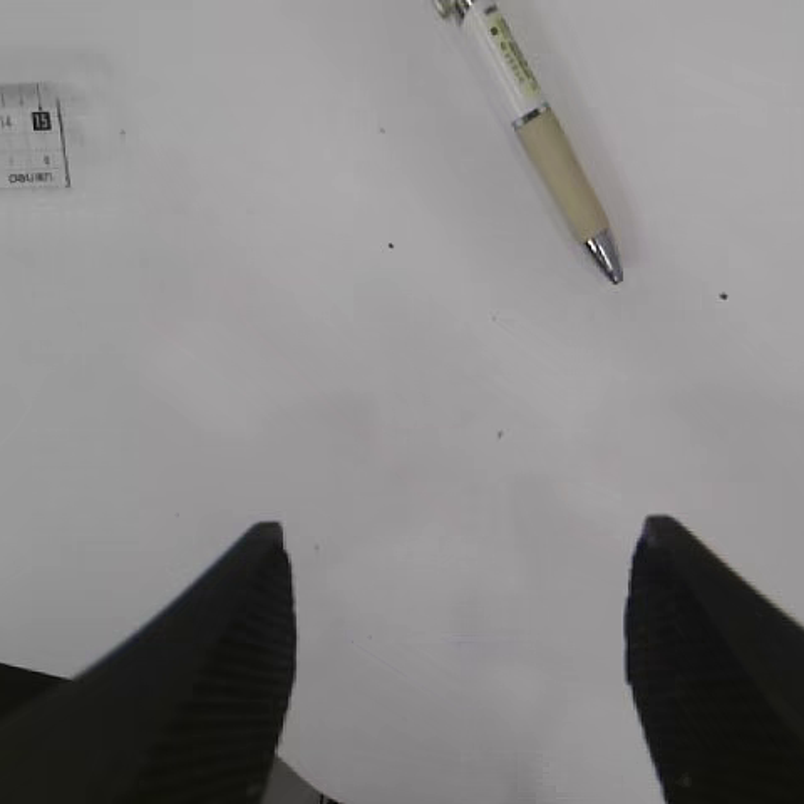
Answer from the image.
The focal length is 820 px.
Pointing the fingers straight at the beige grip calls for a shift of 0.03 metres right and 0.04 metres up.
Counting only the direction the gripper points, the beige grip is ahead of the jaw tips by 0.13 metres.
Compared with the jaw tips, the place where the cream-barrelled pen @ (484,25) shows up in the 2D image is higher.
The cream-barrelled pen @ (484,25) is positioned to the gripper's right.
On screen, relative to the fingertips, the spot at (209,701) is lower.
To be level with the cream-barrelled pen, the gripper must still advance 0.14 metres.
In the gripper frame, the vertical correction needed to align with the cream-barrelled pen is 0.07 metres up.
